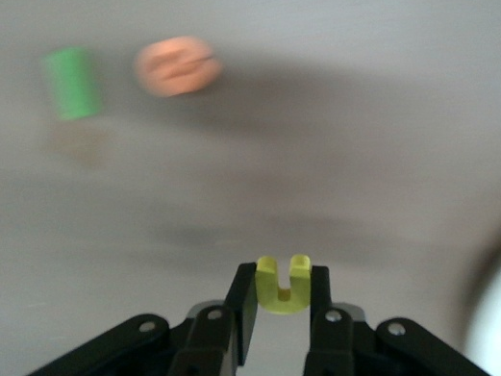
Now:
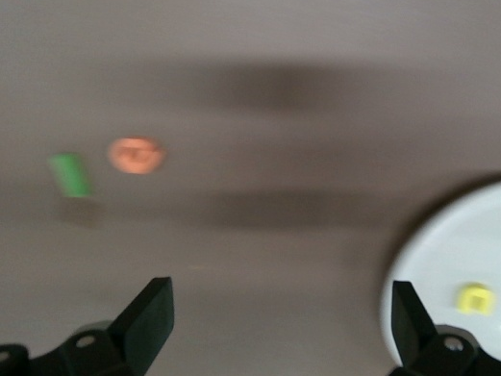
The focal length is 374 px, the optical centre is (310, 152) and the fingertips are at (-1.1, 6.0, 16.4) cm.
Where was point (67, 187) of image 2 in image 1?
[64, 103]
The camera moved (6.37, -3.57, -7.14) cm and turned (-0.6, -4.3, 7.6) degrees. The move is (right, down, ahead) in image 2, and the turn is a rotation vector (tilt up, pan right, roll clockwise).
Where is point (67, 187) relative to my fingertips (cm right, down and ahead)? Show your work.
In image 1: (64, 103)
Lens distortion: small
Without the rotation = (64, 103) rotated by (0.6, 4.3, -7.6) degrees = (98, 131)
Shift in y = 131 - 187 = -56 px
Pixels from centre = 131 - 152 = -21 px
Depth = (focal length × move down - pixels from centre × move ahead) / shift = (374 × (-3.57) - (-21) × (-7.14)) / (-56) = (-1335.18 - 149.94) / (-56) = -1485.12 / (-56) = 26.5 cm
Right of the camera ≈ -17.4 cm
Down from the camera ≈ 2.5 cm
From the fingertips = (right, down, depth) - fingertips = (-17.4, 2.5, 26.5) - (-1.1, 6.0, 16.4) = (-16.3, -3.5, 10.1) cm
Between the fingers? no
